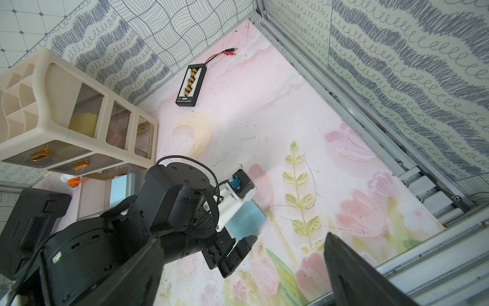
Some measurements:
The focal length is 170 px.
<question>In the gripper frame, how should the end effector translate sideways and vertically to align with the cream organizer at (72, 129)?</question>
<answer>You'd move 34 cm to the left and 3 cm down.</answer>
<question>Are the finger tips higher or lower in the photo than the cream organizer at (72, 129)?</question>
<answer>The finger tips are lower in the photo.</answer>
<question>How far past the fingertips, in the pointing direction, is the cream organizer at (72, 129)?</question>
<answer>25 cm or so.</answer>
